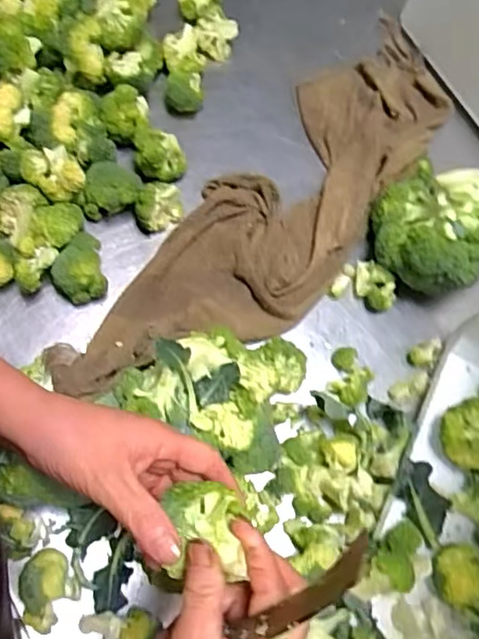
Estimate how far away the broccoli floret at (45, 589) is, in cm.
46.8
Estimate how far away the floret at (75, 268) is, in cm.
54.9
